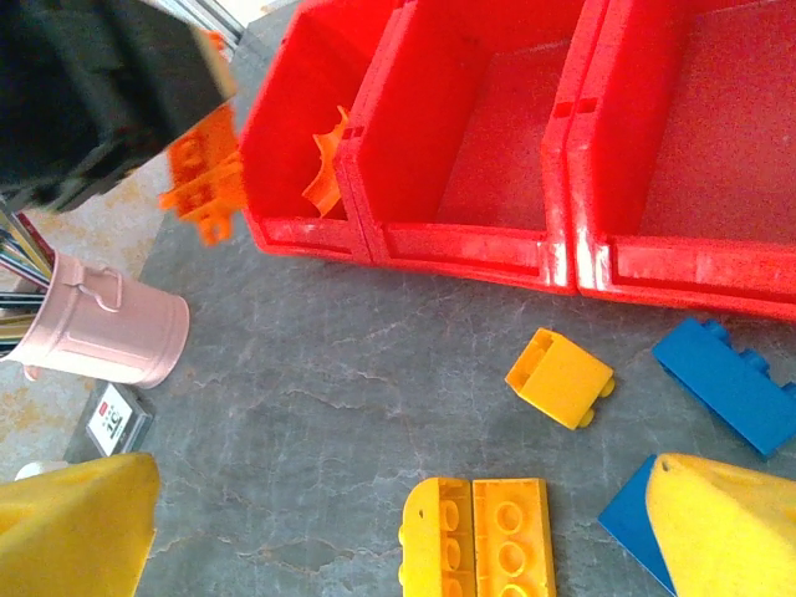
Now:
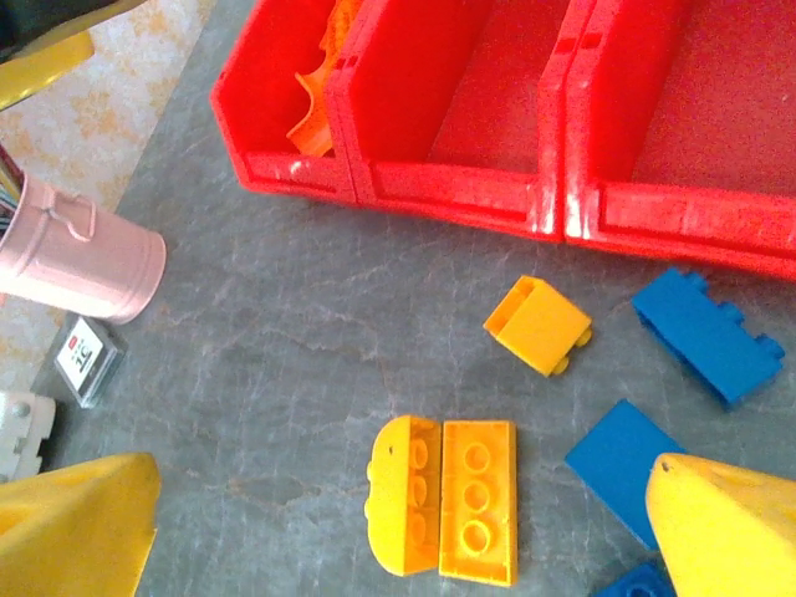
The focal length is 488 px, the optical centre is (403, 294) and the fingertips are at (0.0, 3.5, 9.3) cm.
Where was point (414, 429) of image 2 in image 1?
[443, 490]
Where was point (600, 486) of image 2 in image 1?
[634, 544]
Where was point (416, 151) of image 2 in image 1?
[424, 211]
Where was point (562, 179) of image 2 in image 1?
[571, 235]
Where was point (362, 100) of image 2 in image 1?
[371, 166]
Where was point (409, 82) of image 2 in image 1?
[415, 145]
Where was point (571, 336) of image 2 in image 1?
[594, 388]
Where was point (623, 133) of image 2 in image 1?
[628, 186]
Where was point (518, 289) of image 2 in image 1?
[536, 341]
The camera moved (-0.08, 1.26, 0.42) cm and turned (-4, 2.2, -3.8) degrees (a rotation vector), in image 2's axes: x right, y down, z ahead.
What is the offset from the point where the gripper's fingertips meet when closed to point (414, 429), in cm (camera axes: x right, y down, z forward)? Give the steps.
In image 1: (443, 490)
Lens distortion: small
With the camera's turn undone = (443, 490) rotated by (4, -2.2, 3.8) degrees = (412, 453)
Disparity in y = 453 - 429 = 24 px
Pixels from centre = 453 - 294 = 159 px
Depth = (focal length · move down - pixels from centre · move ahead) / disparity = (488 · 1.26 - 159 · 0.42) / 24 = (614.88 - 66.78) / 24 = 548.1 / 24 = 22.8 cm
Right of the camera = (x - centre x) · depth / focal length = (414 - 403) · 22.8 / 488 = 0.5 cm
Down from the camera = (y - centre y) · depth / focal length = (429 - 294) · 22.8 / 488 = 6.3 cm
From the fingertips = (right, down, depth) - fingertips = (0.5, 6.3, 22.8) - (0.0, 3.5, 9.3) = (0.5, 2.8, 13.5) cm
If I closed now, would that point be between the fingertips? no
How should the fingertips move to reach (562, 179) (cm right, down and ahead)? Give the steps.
In image 1: (571, 235)
Lens distortion: small
With the camera's turn undone = (571, 235) rotated by (4, -2.2, 3.8) degrees = (557, 212)
Disparity in y = 212 - 179 = 33 px
Pixels from centre = 212 - 294 = -82 px
Depth = (focal length · move down - pixels from centre · move ahead) / disparity = (488 · 1.26 - (-82) · 0.42) / 33 = (614.88 - (-34.44)) / 33 = 649.32 / 33 = 19.7 cm
Right of the camera = (x - centre x) · depth / focal length = (562 - 403) · 19.7 / 488 = 6.4 cm
Down from the camera = (y - centre y) · depth / focal length = (179 - 294) · 19.7 / 488 = -4.6 cm
From the fingertips = (right, down, depth) - fingertips = (6.4, -4.6, 19.7) - (0.0, 3.5, 9.3) = (6.4, -8.1, 10.4) cm
If I closed now, would that point be between the fingertips? no
